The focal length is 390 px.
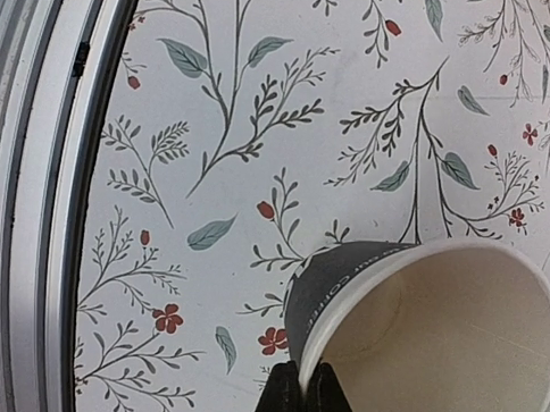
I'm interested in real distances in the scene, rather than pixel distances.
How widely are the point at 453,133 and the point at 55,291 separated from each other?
10.34 inches

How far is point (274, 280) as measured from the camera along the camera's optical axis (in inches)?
8.54

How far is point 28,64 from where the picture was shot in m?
0.195

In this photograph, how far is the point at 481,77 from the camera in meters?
0.214

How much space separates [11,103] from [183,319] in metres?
0.168

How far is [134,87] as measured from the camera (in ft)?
0.663

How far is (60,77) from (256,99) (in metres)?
0.119

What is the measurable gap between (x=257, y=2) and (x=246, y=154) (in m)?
0.089

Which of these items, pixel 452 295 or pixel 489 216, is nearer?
pixel 452 295

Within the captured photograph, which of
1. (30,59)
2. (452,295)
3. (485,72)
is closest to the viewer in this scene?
(452,295)

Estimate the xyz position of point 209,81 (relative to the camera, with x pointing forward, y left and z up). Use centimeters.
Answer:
(20.5, 3.7, 6.9)

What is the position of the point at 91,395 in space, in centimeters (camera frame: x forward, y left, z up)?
(21.6, 12.1, -12.6)

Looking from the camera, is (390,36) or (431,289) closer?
(431,289)

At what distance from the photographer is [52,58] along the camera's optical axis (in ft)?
0.643

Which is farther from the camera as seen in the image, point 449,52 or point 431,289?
point 449,52

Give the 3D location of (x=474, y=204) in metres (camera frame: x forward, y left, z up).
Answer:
(0.221, -0.125, -0.001)

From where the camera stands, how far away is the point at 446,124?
215 millimetres

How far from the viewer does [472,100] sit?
0.215m

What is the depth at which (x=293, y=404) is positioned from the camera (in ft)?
0.251

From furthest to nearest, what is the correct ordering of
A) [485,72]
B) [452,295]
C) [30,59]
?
[485,72], [30,59], [452,295]

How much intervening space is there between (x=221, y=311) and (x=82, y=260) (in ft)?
0.286

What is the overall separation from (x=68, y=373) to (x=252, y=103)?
207 mm

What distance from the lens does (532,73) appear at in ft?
0.711
